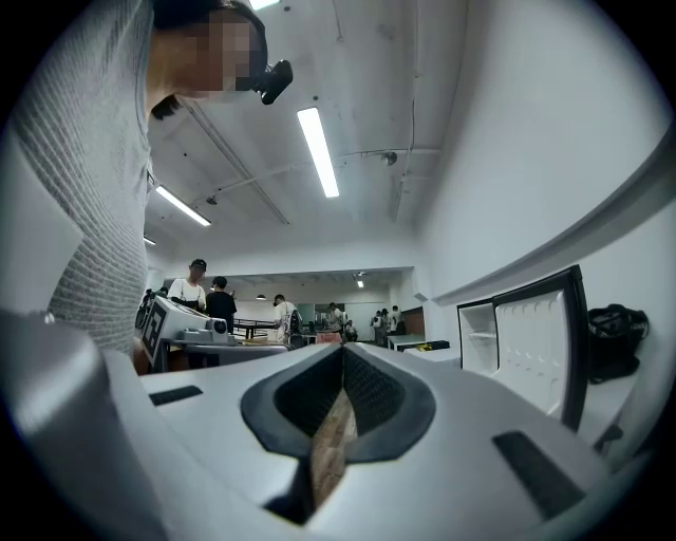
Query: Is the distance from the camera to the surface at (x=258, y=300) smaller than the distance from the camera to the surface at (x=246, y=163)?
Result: No.
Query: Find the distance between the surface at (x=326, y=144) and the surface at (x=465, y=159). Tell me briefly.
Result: About 1.4 m, straight-line.
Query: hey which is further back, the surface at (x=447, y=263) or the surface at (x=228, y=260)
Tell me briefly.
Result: The surface at (x=228, y=260) is farther.
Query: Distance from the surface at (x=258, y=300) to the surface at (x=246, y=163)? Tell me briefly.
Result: Best guess: 3.9 m.
